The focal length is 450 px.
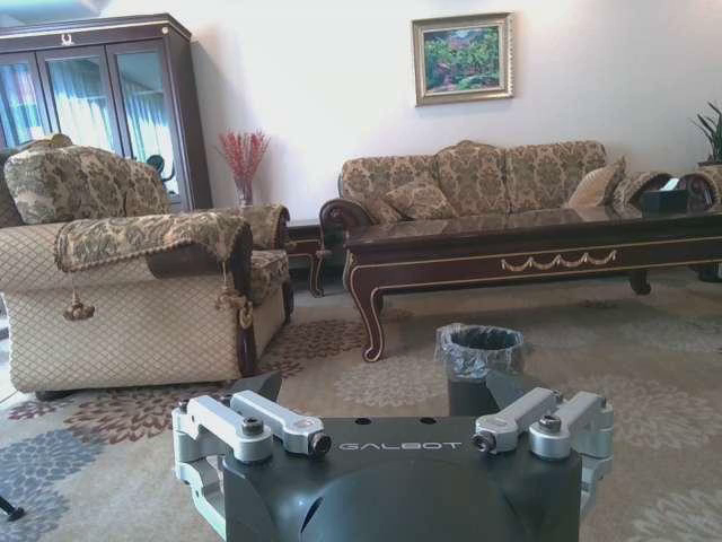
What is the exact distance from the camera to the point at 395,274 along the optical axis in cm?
179.2

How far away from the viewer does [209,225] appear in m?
1.457

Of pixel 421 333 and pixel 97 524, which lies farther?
pixel 421 333

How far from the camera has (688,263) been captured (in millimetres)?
1724

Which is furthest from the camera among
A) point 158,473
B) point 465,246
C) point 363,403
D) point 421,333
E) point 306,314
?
point 306,314

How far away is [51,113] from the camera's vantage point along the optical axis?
10.837 feet

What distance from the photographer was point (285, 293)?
2456mm

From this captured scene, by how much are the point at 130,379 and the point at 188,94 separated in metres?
2.628

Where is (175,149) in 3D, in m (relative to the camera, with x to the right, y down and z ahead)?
(-1.420, -0.962, 3.352)

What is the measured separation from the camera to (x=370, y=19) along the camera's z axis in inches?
138.54

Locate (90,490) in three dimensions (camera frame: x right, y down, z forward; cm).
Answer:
(-70.0, 55.0, 113.4)

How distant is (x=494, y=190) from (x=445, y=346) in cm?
249.5

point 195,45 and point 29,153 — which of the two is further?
point 195,45

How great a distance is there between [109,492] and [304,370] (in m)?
0.832

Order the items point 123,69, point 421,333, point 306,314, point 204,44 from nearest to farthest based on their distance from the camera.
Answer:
point 421,333
point 306,314
point 123,69
point 204,44

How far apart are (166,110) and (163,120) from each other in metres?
0.089

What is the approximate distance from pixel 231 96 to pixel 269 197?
868mm

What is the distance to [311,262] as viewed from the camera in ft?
9.960

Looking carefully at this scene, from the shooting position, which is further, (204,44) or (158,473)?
(204,44)

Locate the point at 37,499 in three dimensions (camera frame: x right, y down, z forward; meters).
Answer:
(-0.824, 0.564, 1.119)

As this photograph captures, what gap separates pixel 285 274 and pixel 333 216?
83.4cm

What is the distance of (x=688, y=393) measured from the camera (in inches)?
53.73

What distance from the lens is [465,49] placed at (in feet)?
11.637
